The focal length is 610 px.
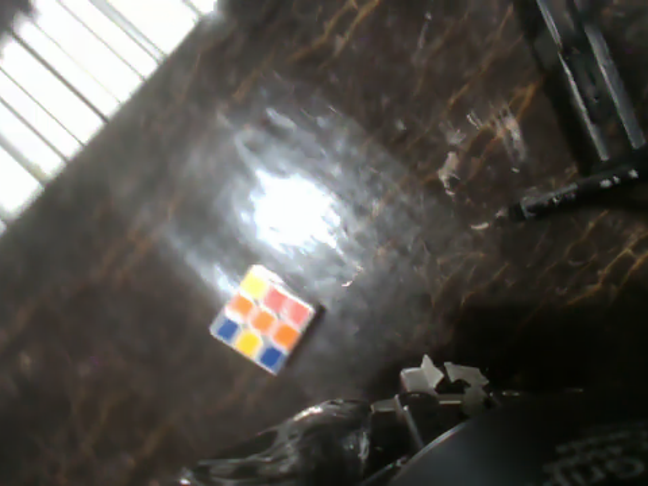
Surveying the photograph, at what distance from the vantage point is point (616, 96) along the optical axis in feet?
1.18

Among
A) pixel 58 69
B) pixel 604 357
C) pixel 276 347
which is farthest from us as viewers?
pixel 58 69

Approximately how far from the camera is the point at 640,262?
1.560ft

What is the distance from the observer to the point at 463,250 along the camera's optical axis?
483 mm

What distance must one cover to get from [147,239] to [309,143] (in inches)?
5.98

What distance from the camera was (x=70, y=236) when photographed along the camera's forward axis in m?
0.50

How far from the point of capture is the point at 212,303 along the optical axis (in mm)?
492

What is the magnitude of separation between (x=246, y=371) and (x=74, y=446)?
15.0 centimetres

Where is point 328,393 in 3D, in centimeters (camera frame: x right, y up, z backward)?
(0.4, -12.0, -48.5)

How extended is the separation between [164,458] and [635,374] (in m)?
0.38

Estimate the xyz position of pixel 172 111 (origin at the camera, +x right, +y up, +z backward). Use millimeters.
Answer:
(-123, 107, -499)

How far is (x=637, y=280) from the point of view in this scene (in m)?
0.47

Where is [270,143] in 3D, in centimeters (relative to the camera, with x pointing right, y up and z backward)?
(-4.3, 8.0, -49.3)

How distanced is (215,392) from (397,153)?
0.788 feet

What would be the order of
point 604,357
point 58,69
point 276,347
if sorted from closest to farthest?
point 276,347 < point 604,357 < point 58,69

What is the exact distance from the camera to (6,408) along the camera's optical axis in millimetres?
499

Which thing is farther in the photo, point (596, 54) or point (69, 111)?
point (69, 111)

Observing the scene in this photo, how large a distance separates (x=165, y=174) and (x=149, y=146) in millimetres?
27

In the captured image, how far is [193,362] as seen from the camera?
0.49 m

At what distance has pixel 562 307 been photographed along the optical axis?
0.48 metres

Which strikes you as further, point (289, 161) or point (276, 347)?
point (289, 161)

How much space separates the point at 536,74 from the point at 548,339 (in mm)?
209
